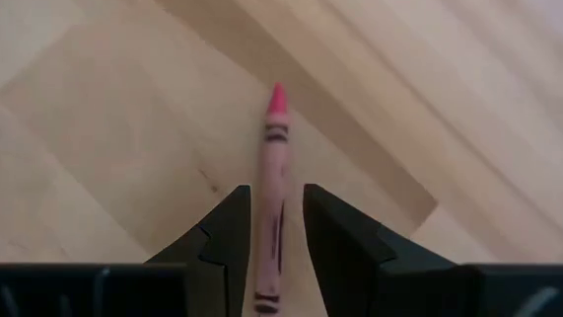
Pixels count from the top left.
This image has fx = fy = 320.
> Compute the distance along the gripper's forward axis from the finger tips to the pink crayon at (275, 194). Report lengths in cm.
0.9 centimetres
